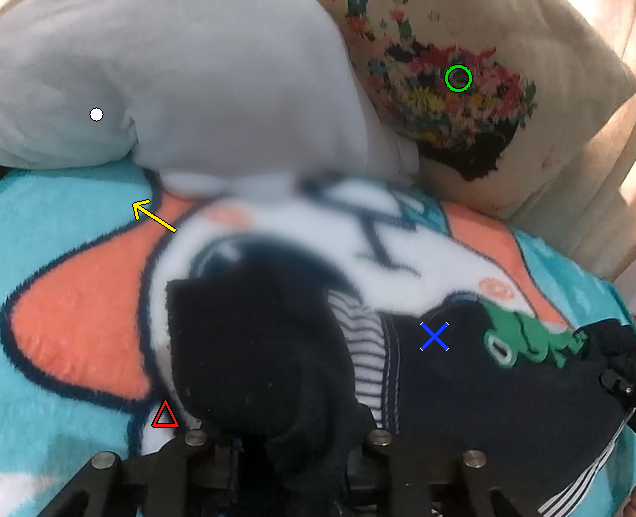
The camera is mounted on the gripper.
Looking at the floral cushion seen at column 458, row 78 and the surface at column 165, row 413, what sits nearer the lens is the surface at column 165, row 413.
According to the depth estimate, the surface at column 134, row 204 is 192 millimetres from the camera.
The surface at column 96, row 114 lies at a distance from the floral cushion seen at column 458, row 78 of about 284 millimetres.
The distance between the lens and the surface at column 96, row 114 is 165 millimetres.
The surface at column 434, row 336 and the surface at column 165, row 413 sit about 150 millimetres from each other.
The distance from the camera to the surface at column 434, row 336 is 172 millimetres.
